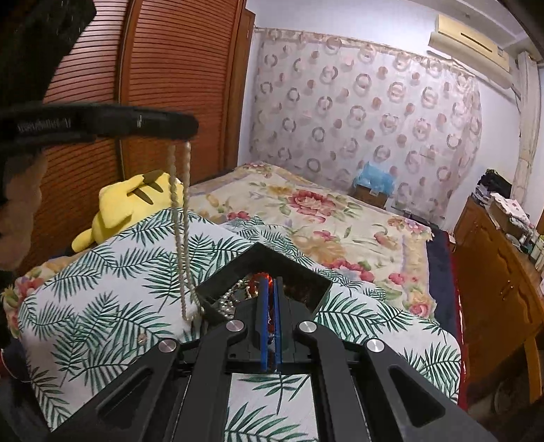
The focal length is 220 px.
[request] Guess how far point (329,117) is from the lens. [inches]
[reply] 72.1 in.
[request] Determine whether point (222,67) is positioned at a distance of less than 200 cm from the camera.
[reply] Yep
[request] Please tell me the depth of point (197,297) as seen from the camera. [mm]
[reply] About 232 mm from the camera.
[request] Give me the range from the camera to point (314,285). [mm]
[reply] Estimated at 283 mm.
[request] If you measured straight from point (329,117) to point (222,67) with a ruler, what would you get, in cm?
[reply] About 115.8 cm.
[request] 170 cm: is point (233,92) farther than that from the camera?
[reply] Nope
